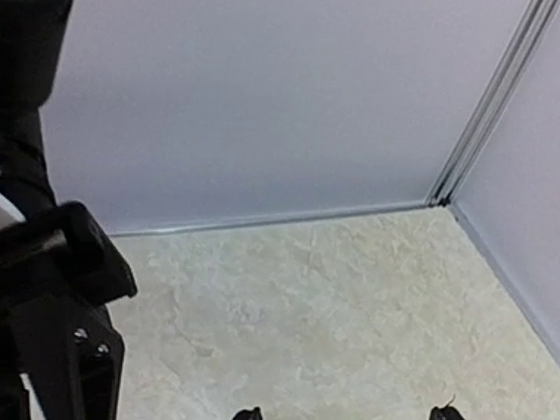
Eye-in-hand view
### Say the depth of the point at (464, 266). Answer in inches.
29.0 in

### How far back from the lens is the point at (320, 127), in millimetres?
682 mm

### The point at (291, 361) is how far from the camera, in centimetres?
55.7 cm

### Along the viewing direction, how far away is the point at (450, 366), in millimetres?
593 mm

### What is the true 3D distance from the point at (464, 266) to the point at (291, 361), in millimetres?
337 mm

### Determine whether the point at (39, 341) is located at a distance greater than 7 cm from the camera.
Yes

